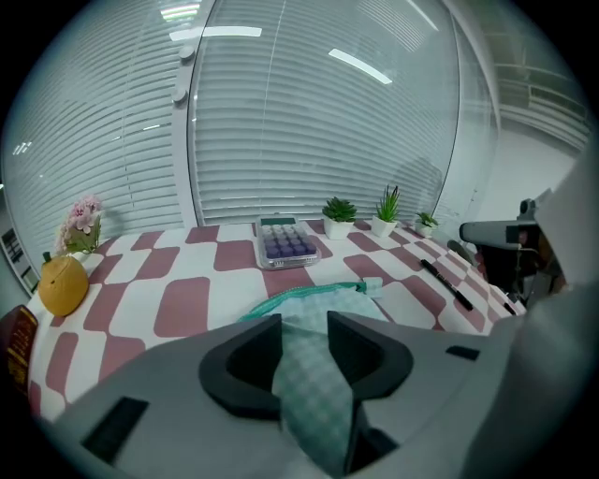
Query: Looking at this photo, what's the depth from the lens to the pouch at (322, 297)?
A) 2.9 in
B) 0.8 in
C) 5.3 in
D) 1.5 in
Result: C) 5.3 in
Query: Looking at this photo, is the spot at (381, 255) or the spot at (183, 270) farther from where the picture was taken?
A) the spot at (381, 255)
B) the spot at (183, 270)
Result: A) the spot at (381, 255)
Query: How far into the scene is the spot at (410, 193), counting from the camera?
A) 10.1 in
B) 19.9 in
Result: B) 19.9 in
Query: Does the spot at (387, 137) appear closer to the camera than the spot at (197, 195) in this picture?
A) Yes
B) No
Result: B) No
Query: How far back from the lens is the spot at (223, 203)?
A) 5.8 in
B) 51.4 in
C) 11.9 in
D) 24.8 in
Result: C) 11.9 in
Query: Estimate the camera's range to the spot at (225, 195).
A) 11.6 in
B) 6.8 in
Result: A) 11.6 in
